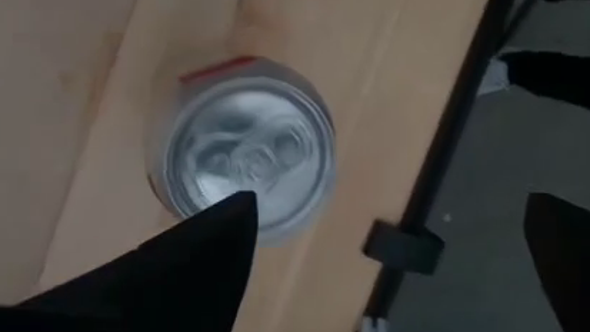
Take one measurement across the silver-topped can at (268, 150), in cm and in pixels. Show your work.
Physical size ~ 5.8 cm
Edges: (157, 120), (333, 168)
Size in the image = sqrt((333 - 157)**2 + (168 - 120)**2) = 182 px
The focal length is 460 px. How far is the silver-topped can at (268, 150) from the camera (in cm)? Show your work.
Depth = focal length * physical size / size in the image = 460 * 5.8 / 182 = 14.7 cm
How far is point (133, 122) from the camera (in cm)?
24.2
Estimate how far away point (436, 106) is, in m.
0.311
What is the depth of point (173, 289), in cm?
6.6
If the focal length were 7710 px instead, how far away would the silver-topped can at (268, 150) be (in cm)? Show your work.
Depth = focal length * physical size / size in the image = 7710 * 5.8 / 182 = 245.7 cm
